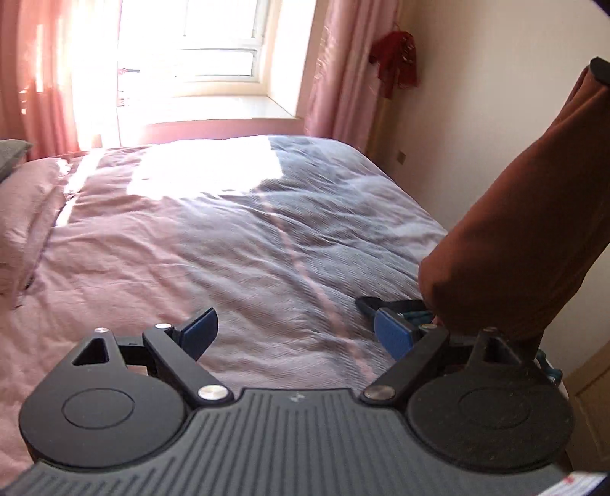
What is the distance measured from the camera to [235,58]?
1945mm

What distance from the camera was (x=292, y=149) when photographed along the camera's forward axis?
3.564 feet

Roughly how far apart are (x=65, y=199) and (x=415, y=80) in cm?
196.8

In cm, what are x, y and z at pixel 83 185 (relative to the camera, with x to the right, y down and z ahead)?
(-69.1, -19.6, 73.4)

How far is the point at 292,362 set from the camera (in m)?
0.465

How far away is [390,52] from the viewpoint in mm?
1401

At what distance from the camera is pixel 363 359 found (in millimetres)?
487

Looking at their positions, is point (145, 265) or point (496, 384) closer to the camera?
point (496, 384)

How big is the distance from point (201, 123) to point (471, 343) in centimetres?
168.1

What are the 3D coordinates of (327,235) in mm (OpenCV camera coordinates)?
(79, -26, 744)

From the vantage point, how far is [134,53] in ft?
4.843

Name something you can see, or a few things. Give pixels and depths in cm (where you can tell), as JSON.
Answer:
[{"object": "brown garment", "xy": [526, 229]}, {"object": "dark striped garment", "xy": [400, 307]}, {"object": "bed cover", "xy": [229, 248], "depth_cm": 64.6}]

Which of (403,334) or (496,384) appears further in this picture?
(403,334)

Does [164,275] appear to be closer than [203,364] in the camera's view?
No

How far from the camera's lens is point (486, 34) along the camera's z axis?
1.018 m

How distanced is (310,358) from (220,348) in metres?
0.157

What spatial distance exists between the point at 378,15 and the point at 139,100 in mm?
1727

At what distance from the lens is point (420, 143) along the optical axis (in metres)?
1.726
